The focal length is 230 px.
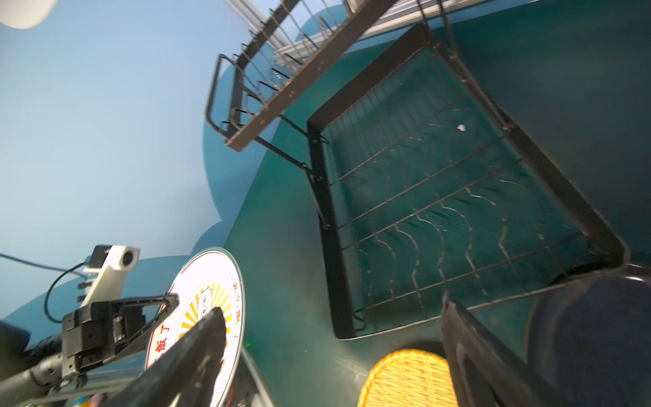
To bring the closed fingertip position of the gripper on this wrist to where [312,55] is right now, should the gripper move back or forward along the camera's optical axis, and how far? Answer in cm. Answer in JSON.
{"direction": "forward", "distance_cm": 12.1}

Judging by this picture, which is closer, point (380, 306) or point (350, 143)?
point (380, 306)

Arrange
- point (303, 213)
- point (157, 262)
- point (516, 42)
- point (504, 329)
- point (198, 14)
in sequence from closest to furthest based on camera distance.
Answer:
point (504, 329), point (516, 42), point (303, 213), point (198, 14), point (157, 262)

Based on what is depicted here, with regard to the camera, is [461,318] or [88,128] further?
[88,128]

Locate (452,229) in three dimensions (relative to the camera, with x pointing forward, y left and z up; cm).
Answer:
(30.6, -16.7, -5.4)

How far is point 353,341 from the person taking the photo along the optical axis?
1.131 ft

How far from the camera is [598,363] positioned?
195mm

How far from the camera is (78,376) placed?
25.7 centimetres

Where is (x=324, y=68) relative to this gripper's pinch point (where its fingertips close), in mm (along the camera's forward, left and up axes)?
(124, 2, 156)

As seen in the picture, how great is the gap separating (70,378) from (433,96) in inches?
23.50

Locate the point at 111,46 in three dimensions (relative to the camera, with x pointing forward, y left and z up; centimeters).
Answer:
(51.0, 48.6, 29.2)

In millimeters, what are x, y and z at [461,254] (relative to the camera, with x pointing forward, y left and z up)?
(289, -170, -80)

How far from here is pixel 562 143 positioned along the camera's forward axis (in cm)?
26.6

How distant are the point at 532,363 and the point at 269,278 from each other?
44.5 cm

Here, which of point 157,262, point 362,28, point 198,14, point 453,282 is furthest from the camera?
point 157,262

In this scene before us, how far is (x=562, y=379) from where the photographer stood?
203 millimetres

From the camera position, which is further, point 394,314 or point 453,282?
point 394,314

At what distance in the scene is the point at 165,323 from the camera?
29.4 centimetres

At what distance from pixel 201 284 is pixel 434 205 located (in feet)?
1.092

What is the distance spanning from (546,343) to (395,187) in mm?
236

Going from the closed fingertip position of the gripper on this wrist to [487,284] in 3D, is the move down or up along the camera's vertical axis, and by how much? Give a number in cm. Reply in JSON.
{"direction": "down", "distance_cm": 5.6}

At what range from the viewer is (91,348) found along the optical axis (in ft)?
0.832

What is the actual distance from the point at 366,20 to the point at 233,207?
687mm

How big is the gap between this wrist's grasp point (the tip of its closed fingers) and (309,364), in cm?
36.4

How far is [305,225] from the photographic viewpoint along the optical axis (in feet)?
1.654

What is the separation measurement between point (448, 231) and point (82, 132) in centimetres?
75.5

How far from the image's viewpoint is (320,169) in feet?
1.525
